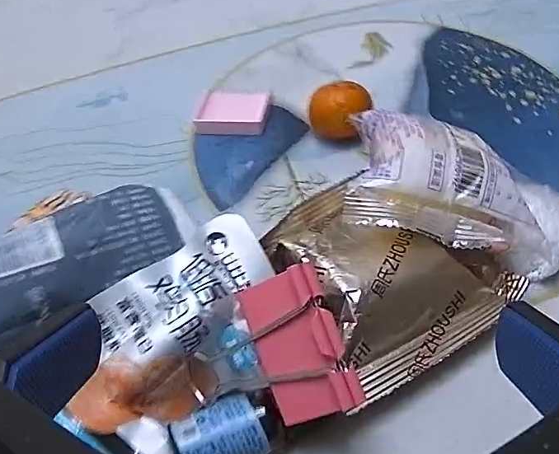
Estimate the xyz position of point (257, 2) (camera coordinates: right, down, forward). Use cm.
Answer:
(-1.9, -18.6, 48.9)

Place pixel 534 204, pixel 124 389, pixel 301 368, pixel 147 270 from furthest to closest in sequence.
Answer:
pixel 534 204
pixel 147 270
pixel 124 389
pixel 301 368

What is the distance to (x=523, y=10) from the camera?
17.77 inches

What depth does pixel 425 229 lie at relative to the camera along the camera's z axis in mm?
233

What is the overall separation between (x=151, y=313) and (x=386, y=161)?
0.360ft

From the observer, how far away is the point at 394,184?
9.12 inches

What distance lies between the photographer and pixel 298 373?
20.5 cm

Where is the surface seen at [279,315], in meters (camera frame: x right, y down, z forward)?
(0.000, 0.030, 0.210)

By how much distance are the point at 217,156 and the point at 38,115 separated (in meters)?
0.147

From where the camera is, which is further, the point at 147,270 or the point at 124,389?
the point at 147,270

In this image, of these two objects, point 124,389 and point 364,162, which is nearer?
point 124,389

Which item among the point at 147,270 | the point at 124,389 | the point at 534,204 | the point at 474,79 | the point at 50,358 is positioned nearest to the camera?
the point at 50,358

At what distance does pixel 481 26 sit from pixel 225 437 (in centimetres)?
36.2

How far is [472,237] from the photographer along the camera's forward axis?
0.234 metres

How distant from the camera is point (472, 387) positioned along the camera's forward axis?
24.2cm

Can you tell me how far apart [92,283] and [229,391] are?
68 millimetres

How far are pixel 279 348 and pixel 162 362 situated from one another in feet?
0.163

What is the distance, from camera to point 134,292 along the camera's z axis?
244 mm

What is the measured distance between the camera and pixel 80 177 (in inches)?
14.06

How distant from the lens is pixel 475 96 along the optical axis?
0.377 meters

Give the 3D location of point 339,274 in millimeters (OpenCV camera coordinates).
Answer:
(23, 19, 241)

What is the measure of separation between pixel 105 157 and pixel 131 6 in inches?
8.20

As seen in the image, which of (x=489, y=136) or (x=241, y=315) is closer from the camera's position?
(x=241, y=315)
